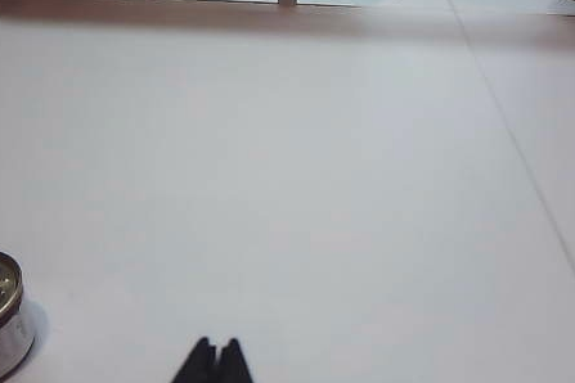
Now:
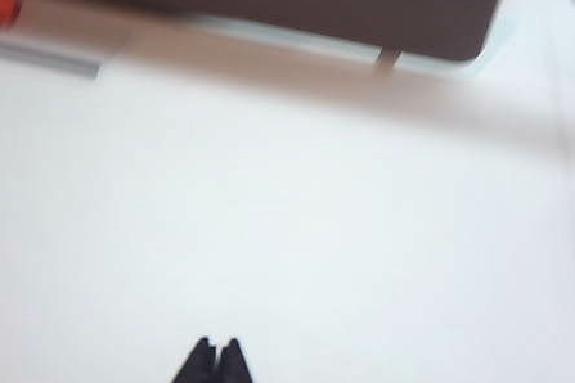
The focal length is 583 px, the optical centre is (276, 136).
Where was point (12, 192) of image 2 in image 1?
out of view
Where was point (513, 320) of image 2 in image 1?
[438, 146]
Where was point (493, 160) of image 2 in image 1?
[399, 50]
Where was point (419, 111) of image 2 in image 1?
[322, 28]
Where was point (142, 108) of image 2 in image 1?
[27, 47]
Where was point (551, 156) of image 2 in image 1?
[455, 44]
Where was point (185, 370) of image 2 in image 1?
on the gripper
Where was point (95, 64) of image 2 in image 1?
out of view
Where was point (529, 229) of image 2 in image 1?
[443, 88]
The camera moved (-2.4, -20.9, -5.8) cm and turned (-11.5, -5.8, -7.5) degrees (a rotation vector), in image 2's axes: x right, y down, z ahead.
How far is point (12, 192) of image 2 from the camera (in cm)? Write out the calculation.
Same point in image 1: out of view, so can't triangulate
Estimated depth ~ 54.7 cm
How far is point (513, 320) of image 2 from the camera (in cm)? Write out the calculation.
Same point in image 1: (438, 146)
Lens distortion: small
Without the rotation = (438, 146) rotated by (11.5, 5.8, 7.5) degrees = (511, 53)
Disparity in y = 53 - 320 = -267 px
Pixels from centre = 53 - 136 = -83 px
Depth = (focal length * move down - pixels from centre * move ahead) / disparity = (583 * (-20.9) - (-83) * (-5.8)) / (-267) = (-12184.7 - 481.4) / (-267) = -12666.1 / (-267) = 47.4 cm
